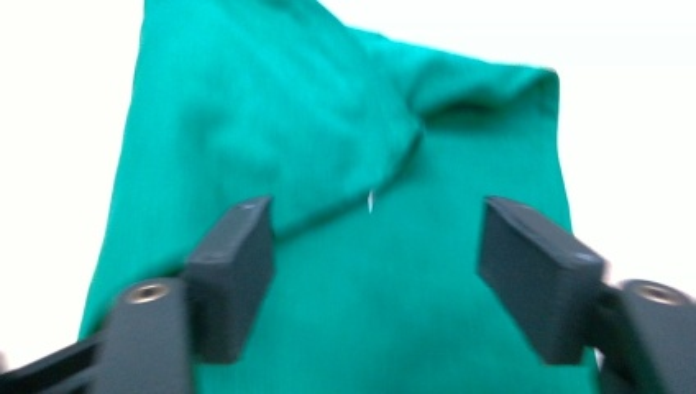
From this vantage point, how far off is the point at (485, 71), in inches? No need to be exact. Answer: 8 inches.
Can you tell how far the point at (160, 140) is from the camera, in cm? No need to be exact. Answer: 19 centimetres.
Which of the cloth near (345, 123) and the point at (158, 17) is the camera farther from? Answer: The point at (158, 17).
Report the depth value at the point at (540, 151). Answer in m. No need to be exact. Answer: 0.19 metres.
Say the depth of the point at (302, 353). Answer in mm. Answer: 146 millimetres.
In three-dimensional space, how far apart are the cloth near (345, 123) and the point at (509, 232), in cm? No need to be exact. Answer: 14 centimetres.
